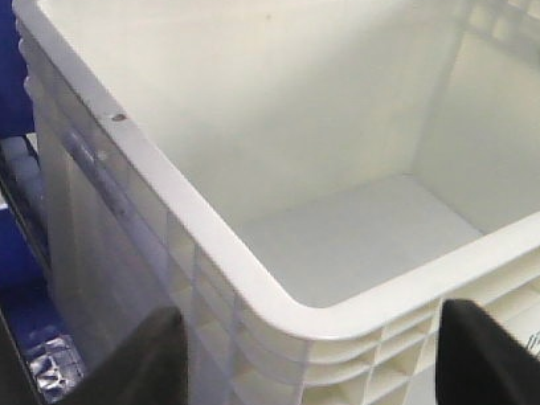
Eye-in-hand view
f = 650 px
From the viewpoint of this photo, the bin seen at (342, 121) is 55.7cm away.
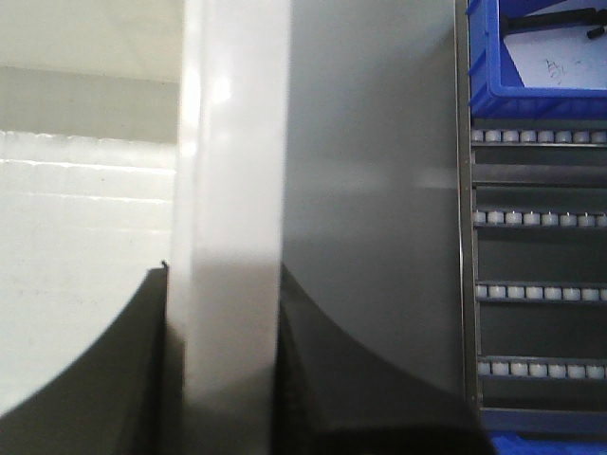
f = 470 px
From the viewpoint of this photo, point (152, 27) is 23.2cm away.
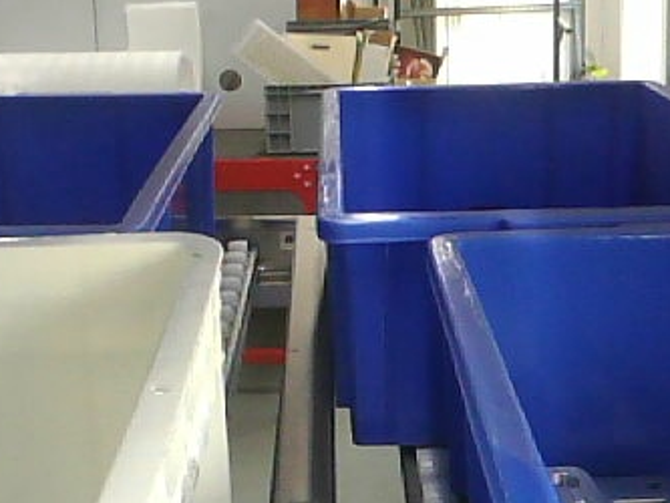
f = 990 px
From the viewpoint of this photo, point (586, 180) is 106.4cm away.
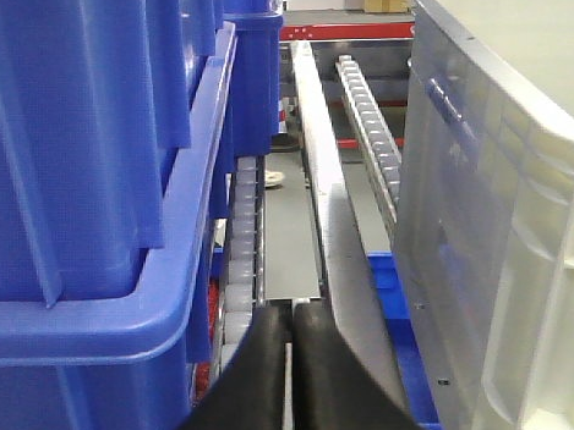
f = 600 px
From the viewpoint of this photo, point (353, 42) is 109.0cm away.
